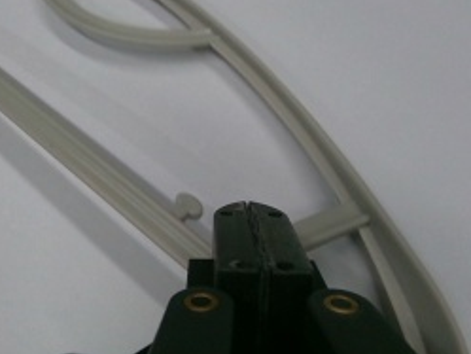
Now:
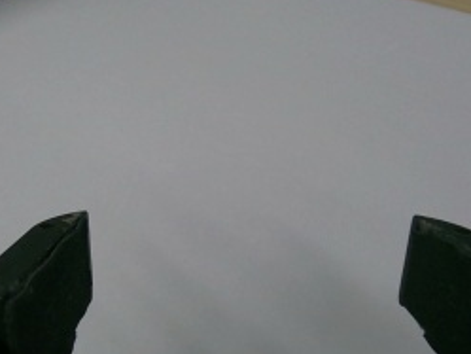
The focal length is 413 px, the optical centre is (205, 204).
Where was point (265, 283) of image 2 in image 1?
[184, 94]
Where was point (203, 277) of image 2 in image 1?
[119, 94]
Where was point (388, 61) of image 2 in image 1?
out of view
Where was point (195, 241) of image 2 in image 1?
[112, 60]
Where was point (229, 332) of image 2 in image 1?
[146, 141]
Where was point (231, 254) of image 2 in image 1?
[150, 70]
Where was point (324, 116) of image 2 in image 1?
out of view
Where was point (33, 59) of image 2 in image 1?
out of view
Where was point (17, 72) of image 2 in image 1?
out of view
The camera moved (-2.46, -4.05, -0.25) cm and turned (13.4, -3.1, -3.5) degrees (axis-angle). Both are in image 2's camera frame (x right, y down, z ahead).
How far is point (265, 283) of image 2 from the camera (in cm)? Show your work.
Match in image 1: (184, 94)
Lens distortion: small
Without the rotation = (184, 94) rotated by (-13.4, 3.1, 3.5) degrees = (210, 193)
Shift in y = 193 − 283 = -90 px
Pixels from centre = 193 − 204 = -11 px
Depth = (focal length × move down − pixels from centre × move ahead) ÷ shift = (413 × (-4.05) − (-11) × (-0.25)) ÷ (-90) = (-1672.65 − 2.75) ÷ (-90) = -1675.4 ÷ (-90) = 18.6 cm
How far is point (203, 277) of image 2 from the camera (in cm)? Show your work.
Match in image 1: (119, 94)
Lens distortion: small
Without the rotation = (119, 94) rotated by (-13.4, 3.1, 3.5) degrees = (148, 189)
Shift in y = 189 − 277 = -88 px
Pixels from centre = 189 − 204 = -15 px
Depth = (focal length × move down − pixels from centre × move ahead) ÷ shift = (413 × (-4.05) − (-15) × (-0.25)) ÷ (-88) = (-1672.65 − 3.75) ÷ (-88) = -1676.4 ÷ (-88) = 19.1 cm
